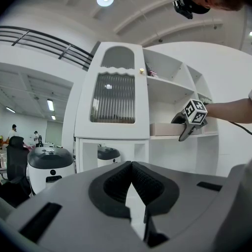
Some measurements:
When you look at this picture and think about how far things are from the camera, which would you say is nearer, the surface at x=165, y=90 or the surface at x=97, y=81? Reply in plain English. -> In the comparison between the surface at x=165, y=90 and the surface at x=97, y=81, the closer to the camera is the surface at x=97, y=81.
Tell me which of the surface at x=177, y=105 and the slab near x=166, y=129 is more distant from the lens. Reply in plain English. -> Checking the surface at x=177, y=105 against the slab near x=166, y=129, the farther from the camera turns out to be the surface at x=177, y=105.
Estimate depth: the surface at x=144, y=130. Reply in plain English. -> In this image, the depth of the surface at x=144, y=130 is roughly 11.3 inches.
How far from the camera would you say the surface at x=138, y=157 is? Reply in plain English. -> The camera is separated from the surface at x=138, y=157 by 15.5 inches.
What's the depth to the surface at x=77, y=101? Reply in plain English. -> Measured from the camera, the surface at x=77, y=101 is 55.9 inches away.
Compute the depth of the surface at x=99, y=100 in camera coordinates. Reply in plain English. -> The camera's distance to the surface at x=99, y=100 comes out to 11.6 inches.
